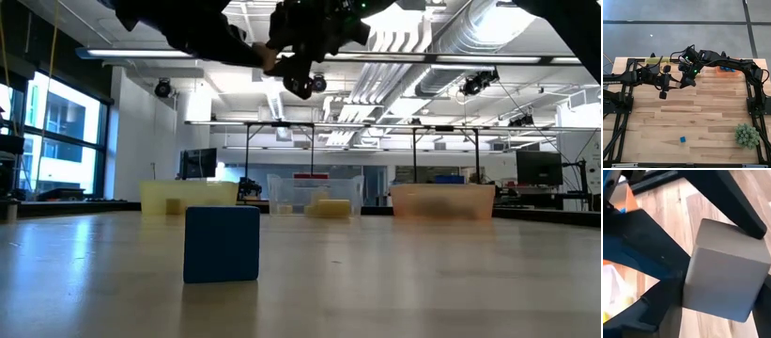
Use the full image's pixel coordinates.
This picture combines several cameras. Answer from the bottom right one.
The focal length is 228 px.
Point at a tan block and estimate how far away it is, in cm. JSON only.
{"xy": [724, 271], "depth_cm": 8.9}
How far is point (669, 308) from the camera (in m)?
0.07
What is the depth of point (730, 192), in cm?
10.7
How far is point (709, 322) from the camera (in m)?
0.33
